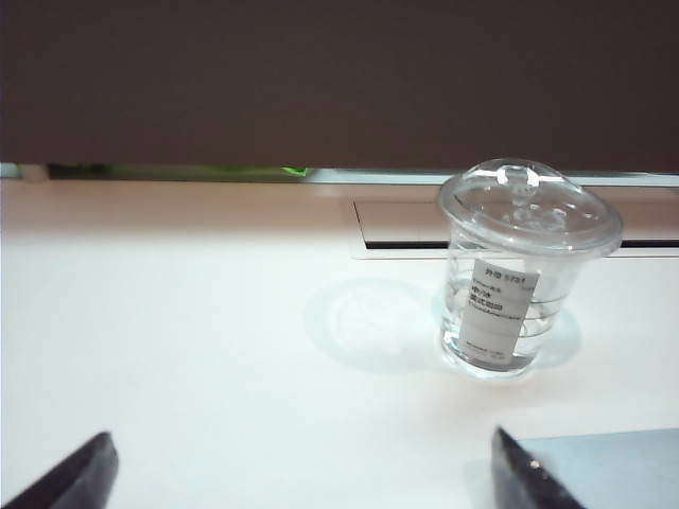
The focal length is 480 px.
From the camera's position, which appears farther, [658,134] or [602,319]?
[658,134]

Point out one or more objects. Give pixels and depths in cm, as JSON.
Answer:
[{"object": "lid", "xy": [528, 208], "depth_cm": 25.1}, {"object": "white label", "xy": [494, 306], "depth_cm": 25.8}]

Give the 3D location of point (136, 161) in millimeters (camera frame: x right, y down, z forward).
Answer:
(-210, -93, 479)

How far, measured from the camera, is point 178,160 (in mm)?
483

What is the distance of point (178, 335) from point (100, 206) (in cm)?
20.9

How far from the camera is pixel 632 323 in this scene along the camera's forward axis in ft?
1.14

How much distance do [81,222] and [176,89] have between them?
0.15 m

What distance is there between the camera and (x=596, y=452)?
226mm

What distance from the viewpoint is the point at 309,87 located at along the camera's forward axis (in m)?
0.46

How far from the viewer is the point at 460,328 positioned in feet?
0.92

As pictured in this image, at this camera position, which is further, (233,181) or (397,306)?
(233,181)

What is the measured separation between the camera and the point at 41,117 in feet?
1.46

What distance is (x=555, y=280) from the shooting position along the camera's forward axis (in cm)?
24.3

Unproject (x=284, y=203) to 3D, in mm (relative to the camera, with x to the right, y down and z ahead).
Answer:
(-63, -52, 476)

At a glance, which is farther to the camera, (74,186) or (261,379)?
(74,186)

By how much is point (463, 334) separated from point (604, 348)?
111 millimetres

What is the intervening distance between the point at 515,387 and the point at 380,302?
0.350 feet

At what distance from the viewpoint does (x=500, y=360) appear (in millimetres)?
280
